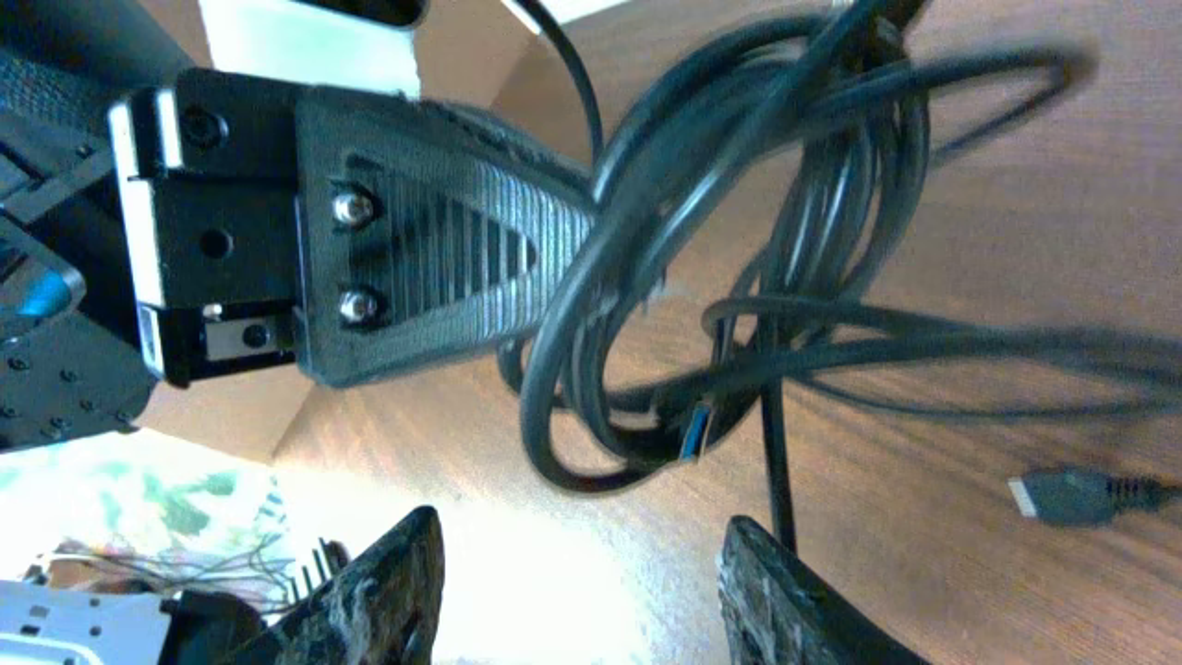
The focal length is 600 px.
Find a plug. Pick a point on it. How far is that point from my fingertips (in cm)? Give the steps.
Where the fingertips would meet: at (584, 550), depth ≈ 9.5 cm
Plug: at (1068, 497), depth ≈ 23.0 cm
Ahead = object depth − fingertip depth = 23.0 − 9.5 = 13.5 cm
Right of the fingertips ≈ 18.7 cm
Down from the fingertips ≈ 3.0 cm
Distance = √(ahead² + right² + down²) = √(13.5² + 18.7² + 3.0²) = 23.3 cm
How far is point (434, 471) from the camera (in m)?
0.567
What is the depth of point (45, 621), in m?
0.334
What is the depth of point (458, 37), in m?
0.951
